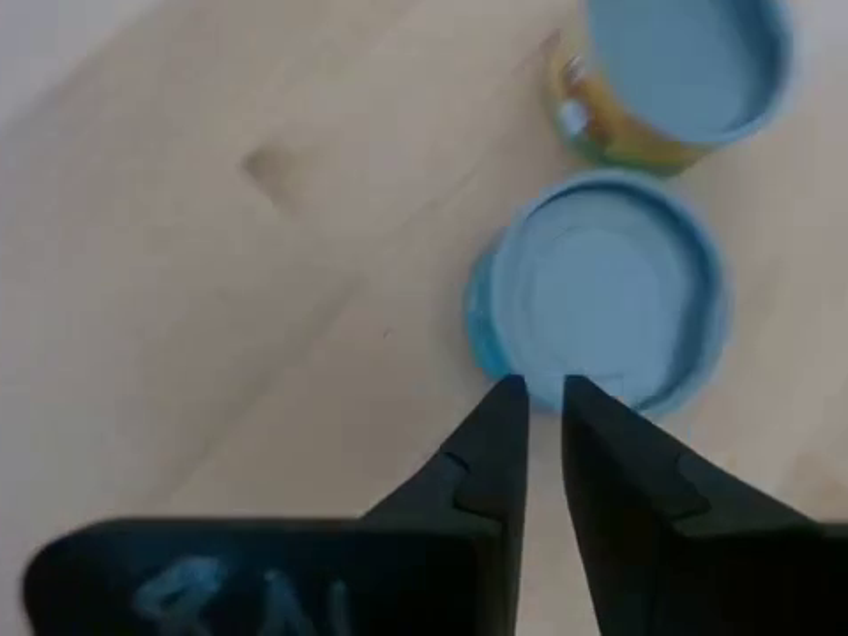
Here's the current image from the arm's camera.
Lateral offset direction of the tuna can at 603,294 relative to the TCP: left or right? Right
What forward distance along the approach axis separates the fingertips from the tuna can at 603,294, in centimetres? 4.3 cm
